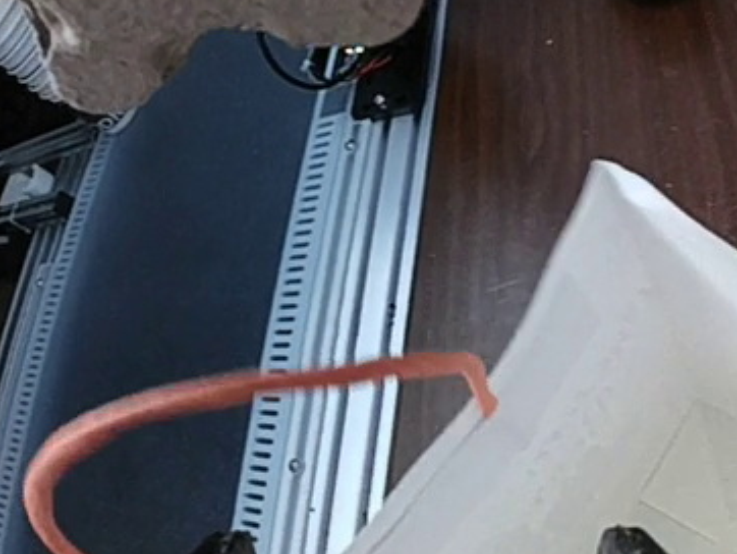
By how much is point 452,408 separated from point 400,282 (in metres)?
0.109

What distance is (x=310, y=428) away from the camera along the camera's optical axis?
50.3cm

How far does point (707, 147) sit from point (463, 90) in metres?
0.212

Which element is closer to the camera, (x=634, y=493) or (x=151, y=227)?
(x=634, y=493)

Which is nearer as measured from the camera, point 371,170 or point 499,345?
point 499,345

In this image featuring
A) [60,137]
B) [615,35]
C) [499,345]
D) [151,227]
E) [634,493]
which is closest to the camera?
[634,493]

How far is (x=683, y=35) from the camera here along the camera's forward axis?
1.517 ft

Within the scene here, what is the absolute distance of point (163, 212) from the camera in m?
0.702

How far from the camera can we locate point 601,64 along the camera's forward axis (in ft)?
1.617

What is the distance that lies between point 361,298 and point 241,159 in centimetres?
22.8

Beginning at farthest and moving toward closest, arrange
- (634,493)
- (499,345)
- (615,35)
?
(615,35), (499,345), (634,493)

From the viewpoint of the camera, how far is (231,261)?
61.7 centimetres

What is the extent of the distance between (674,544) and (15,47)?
0.774 m

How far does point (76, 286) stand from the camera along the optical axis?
0.743 metres

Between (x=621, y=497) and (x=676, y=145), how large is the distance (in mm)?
238

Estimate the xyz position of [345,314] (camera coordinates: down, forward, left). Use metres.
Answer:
(0.029, 0.528, 0.018)

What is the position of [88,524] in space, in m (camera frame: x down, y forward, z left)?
(0.235, 0.588, 0.262)

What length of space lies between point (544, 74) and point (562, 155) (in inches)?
3.18

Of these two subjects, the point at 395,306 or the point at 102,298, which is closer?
the point at 395,306

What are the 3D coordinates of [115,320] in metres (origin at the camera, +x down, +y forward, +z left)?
(0.048, 0.676, 0.259)

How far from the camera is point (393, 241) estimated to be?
0.532m

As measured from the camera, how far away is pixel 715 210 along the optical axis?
1.326 ft

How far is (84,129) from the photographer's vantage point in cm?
84.5
